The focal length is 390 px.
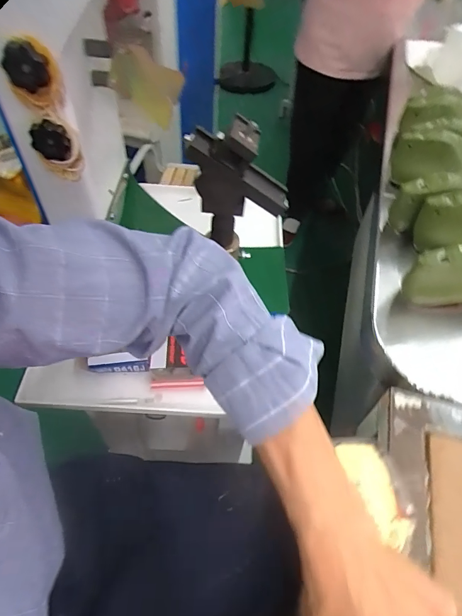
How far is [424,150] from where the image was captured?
2.233 ft

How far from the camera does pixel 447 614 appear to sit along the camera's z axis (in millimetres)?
243

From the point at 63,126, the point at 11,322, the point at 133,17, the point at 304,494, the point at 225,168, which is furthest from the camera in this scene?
the point at 133,17

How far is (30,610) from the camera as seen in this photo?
11.00 inches

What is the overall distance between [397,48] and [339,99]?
289mm

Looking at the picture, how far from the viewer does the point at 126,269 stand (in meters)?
0.263

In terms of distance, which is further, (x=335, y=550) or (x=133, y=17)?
(x=133, y=17)

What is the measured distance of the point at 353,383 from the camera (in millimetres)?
1060

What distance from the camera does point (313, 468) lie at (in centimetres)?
24.9

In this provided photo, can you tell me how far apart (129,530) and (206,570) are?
0.109 meters

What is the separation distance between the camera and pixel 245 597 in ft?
1.635

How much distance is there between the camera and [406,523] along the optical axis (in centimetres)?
29.6

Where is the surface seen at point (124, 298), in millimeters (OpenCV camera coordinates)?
(-70, -6, 255)

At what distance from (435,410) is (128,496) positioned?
40.2cm

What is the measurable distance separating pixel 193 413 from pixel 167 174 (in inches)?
35.60

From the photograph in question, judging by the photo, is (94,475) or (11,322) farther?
(94,475)

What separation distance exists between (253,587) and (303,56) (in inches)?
51.74

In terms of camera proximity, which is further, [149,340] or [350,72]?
[350,72]

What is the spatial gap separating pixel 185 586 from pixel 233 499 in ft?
0.377

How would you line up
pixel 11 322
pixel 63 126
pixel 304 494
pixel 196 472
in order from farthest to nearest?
pixel 196 472 → pixel 63 126 → pixel 304 494 → pixel 11 322

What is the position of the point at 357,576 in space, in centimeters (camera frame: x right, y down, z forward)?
(7.7, 16.3, 23.5)

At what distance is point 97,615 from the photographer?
1.406 feet

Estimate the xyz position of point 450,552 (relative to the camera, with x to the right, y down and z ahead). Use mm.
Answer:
(210, 234, 370)
